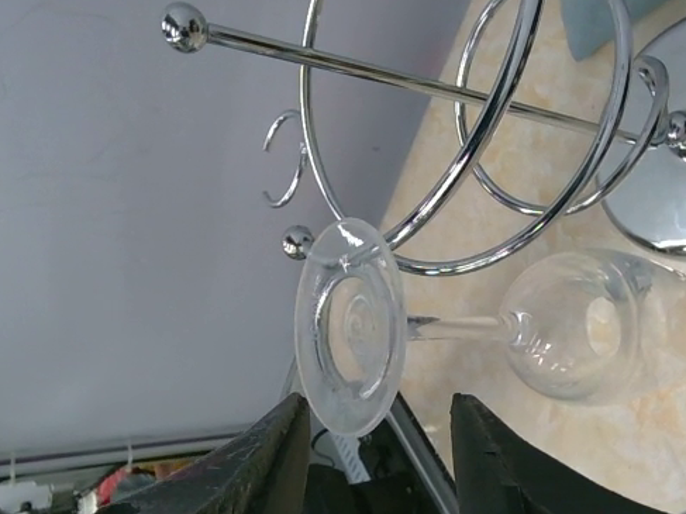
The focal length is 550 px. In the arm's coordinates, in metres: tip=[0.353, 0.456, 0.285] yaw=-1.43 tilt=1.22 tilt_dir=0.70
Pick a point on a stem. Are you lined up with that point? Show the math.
Stem: pixel (504, 333)
Where the gripper would land, going straight down: (630, 388)
Error right in the image ≈ -0.030 m
Error up in the image ≈ 0.021 m
Image right, in the arm's axes = (cos(yaw), sin(yaw)) = (cos(-1.43), sin(-1.43)) = (0.140, -0.990)
Image up, in the arm's axes = (-sin(yaw), cos(yaw)) = (0.990, 0.140)
Move = error right * image right + error up * image up = -0.030 * (0.140, -0.990) + 0.021 * (0.990, 0.140) = (0.017, 0.033) m
New position = tip + move = (0.353, 0.456) + (0.017, 0.033) = (0.370, 0.489) m
Length of the move = sqrt(0.017^2 + 0.033^2) = 0.037 m
Lined up (within 0.02 m)? 0.037 >= 0.02, so no
